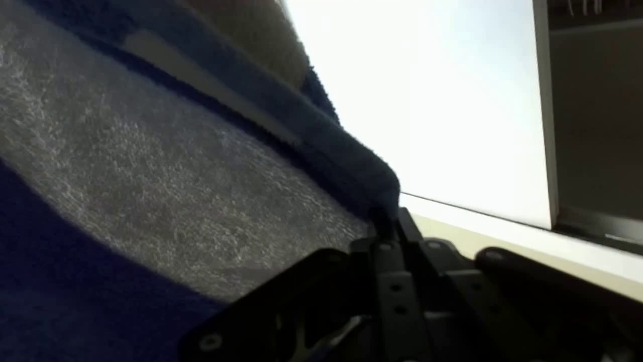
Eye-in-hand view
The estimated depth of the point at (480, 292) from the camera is 0.10 meters.
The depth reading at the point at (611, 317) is 0.09 meters.
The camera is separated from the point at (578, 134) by 1.59 meters.
